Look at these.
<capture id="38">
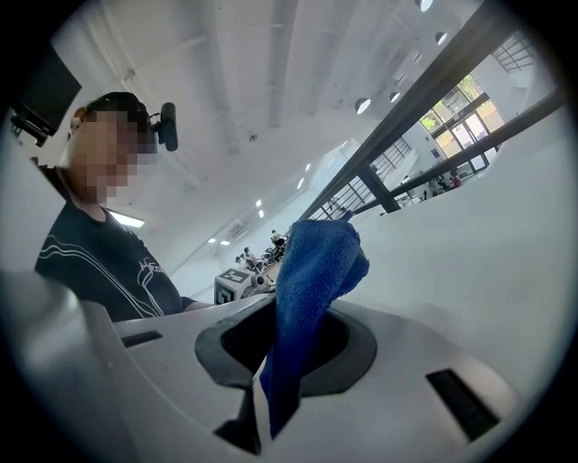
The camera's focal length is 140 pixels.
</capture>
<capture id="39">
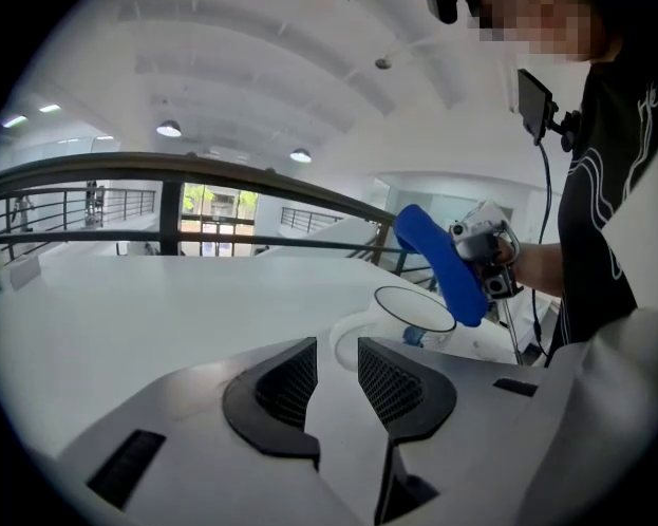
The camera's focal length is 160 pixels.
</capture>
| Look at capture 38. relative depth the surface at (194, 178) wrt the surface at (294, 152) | -99 cm. |
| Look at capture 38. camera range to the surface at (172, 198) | 271 cm. |
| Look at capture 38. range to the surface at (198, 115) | 180 cm. |
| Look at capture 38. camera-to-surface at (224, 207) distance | 346 cm. |
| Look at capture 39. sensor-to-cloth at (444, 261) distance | 14 cm. |
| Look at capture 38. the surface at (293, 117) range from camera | 367 cm. |
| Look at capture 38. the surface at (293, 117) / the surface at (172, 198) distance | 428 cm. |
